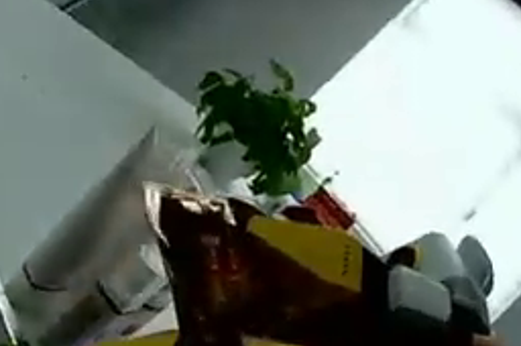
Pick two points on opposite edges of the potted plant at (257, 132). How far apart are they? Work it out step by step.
Actual span ≈ 31.2 cm
Opposite edges: (251, 81), (266, 194)
Span in the image = √((266 - 251)² + (194 - 81)²) = 114 px
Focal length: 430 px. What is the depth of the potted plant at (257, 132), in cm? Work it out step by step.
Depth = focal length · actual span / span in the image = 430 · 31.2 / 114 = 117.7 cm
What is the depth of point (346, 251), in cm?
15.3
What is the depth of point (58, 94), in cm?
70.1
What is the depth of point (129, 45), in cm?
336.0
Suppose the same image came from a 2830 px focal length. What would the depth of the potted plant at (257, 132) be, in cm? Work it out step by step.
Depth = focal length · actual span / span in the image = 2830 · 31.2 / 114 = 774.5 cm
